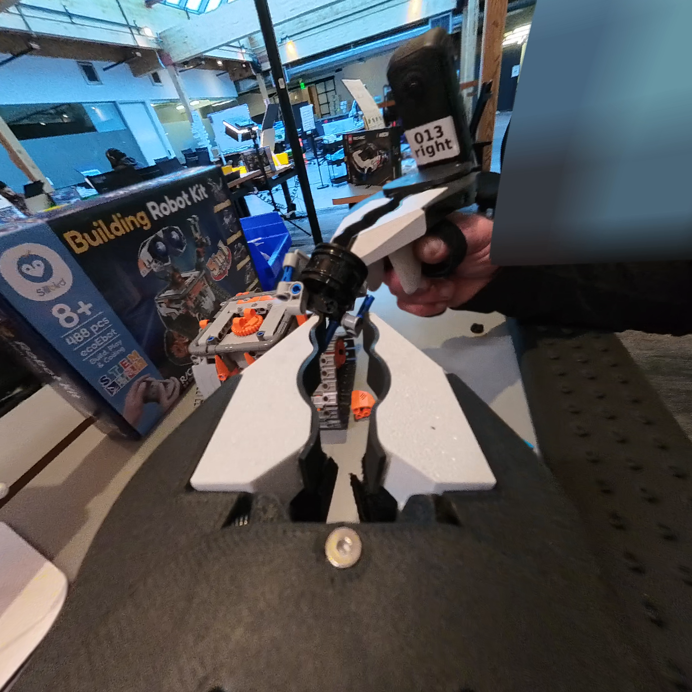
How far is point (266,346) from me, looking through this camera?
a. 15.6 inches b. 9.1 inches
b
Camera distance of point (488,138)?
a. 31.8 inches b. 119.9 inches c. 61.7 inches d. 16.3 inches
b
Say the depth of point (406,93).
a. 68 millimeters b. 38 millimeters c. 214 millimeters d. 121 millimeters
c
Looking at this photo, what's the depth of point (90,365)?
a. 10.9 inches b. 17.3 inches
a
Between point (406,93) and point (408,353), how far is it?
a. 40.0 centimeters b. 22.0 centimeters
b
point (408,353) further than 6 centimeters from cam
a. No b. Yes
b
